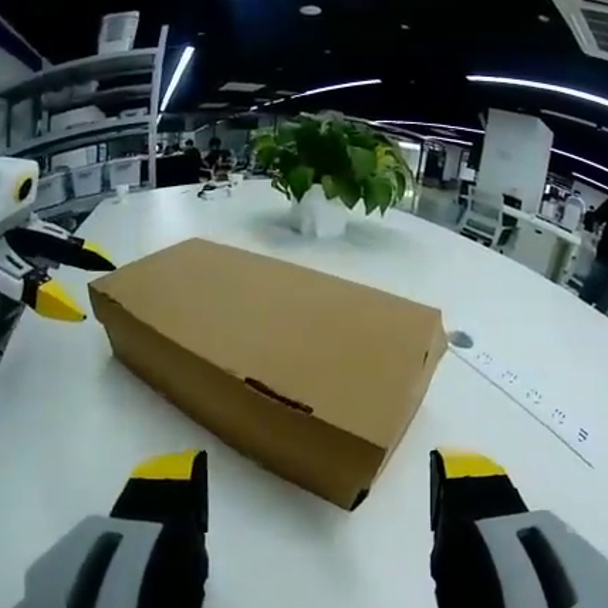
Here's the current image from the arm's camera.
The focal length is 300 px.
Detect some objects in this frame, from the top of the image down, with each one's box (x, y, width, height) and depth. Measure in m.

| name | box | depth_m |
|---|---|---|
| green potted plant | [254, 115, 159, 122] | 0.556 |
| white storage bin | [108, 156, 33, 33] | 1.701 |
| white storage bin | [71, 163, 33, 34] | 1.592 |
| office chair | [456, 189, 45, 55] | 2.746 |
| brown cardboard box | [89, 239, 357, 271] | 0.159 |

